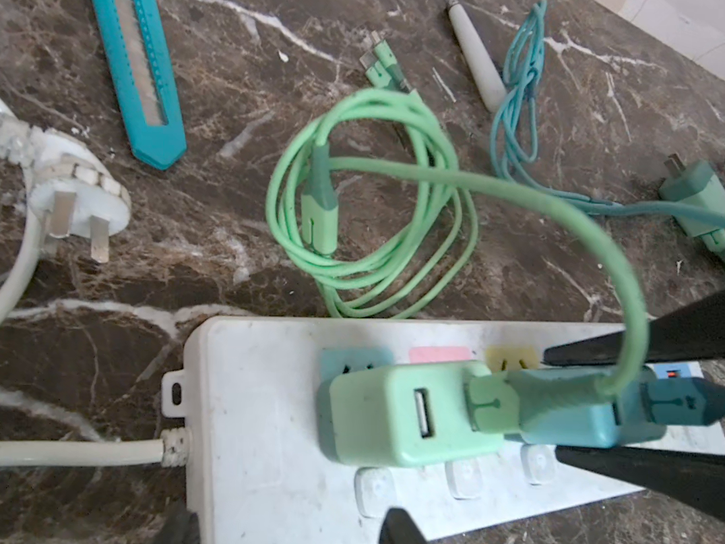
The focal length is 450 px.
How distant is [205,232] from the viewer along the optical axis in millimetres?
189

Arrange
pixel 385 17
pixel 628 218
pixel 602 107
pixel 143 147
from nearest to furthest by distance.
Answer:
pixel 143 147 → pixel 385 17 → pixel 628 218 → pixel 602 107

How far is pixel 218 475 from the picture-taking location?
0.438ft

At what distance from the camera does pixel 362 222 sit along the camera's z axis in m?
0.240

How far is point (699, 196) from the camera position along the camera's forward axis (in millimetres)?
406

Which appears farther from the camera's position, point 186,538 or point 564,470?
point 564,470

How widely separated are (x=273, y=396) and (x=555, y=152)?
0.297m

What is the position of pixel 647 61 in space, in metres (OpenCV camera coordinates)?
(0.277, -0.196, 0.514)

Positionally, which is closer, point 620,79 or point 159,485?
point 159,485

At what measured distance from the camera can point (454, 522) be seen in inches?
6.96

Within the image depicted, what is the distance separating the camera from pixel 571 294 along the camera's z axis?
0.316 meters

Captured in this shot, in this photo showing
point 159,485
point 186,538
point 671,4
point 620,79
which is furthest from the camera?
point 671,4

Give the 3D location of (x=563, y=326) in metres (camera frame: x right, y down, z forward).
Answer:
(0.098, 0.026, 0.251)

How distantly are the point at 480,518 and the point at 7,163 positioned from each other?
22.2 cm

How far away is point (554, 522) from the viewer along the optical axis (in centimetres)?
24.6

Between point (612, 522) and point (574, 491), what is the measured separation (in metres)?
0.074

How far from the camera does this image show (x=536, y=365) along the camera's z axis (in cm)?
22.9

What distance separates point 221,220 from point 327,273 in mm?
60

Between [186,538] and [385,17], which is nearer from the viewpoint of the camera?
[186,538]

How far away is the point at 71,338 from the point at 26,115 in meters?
0.087

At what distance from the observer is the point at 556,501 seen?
0.210m

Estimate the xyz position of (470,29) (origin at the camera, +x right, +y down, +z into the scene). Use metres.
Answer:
(0.071, -0.158, 0.337)

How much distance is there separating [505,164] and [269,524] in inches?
9.86
